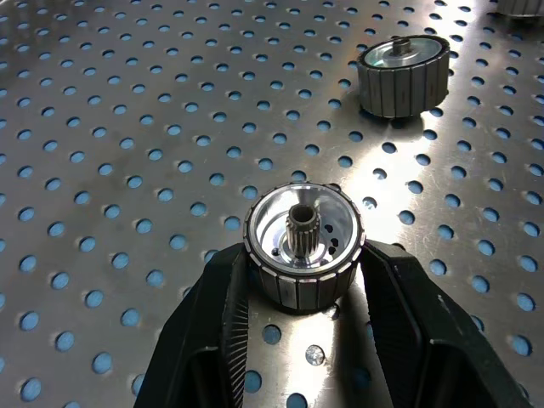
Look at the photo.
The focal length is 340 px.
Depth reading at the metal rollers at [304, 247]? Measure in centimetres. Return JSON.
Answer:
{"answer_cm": 9.8}
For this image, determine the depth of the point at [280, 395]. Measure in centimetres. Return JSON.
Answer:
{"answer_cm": 9.6}
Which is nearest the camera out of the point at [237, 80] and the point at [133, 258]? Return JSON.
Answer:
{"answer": "point at [133, 258]"}
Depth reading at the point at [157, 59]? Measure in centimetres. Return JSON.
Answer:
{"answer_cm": 18.9}
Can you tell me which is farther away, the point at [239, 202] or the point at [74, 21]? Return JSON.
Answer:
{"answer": "point at [74, 21]"}
